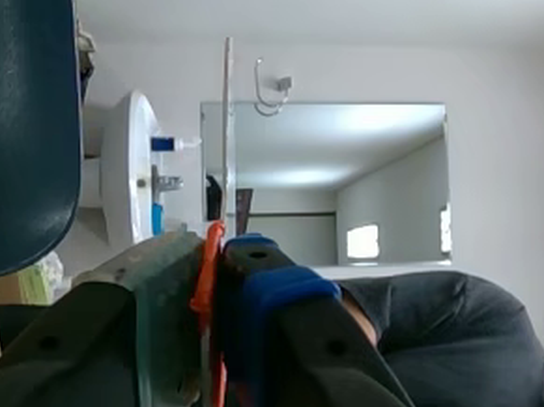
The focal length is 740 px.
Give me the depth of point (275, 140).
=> 323.8 centimetres
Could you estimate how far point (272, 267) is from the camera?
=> 11.0 centimetres
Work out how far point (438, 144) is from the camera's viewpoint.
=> 304.5 centimetres
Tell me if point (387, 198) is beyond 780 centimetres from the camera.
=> no
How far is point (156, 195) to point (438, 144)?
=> 117.3 centimetres
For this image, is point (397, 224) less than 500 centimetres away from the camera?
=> yes
